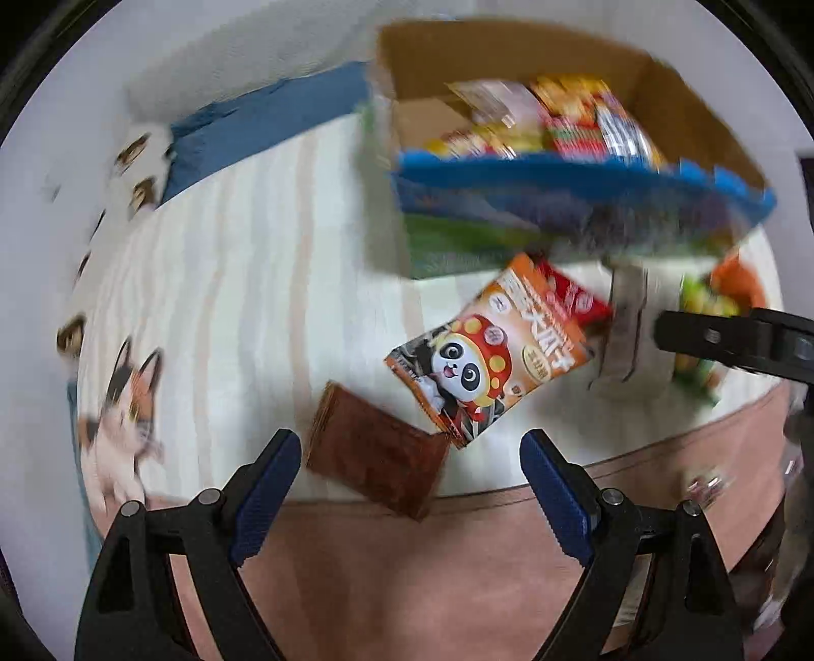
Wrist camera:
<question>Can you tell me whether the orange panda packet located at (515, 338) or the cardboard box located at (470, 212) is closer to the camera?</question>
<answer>Pretty sure it's the cardboard box.</answer>
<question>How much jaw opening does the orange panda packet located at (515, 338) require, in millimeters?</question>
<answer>66 millimeters wide.</answer>
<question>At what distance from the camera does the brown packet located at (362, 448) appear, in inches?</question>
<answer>Approximately 7.3 inches.</answer>
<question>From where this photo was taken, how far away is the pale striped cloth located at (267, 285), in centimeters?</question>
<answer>Close to 21.8 centimeters.</answer>
